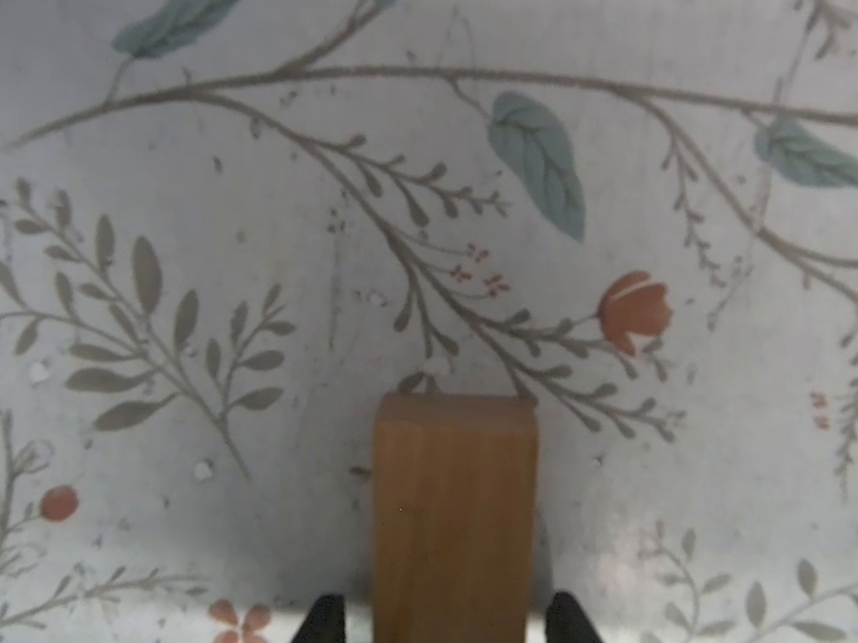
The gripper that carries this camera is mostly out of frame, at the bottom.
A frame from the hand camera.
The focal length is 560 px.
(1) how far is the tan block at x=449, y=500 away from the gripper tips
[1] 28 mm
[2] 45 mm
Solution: 1
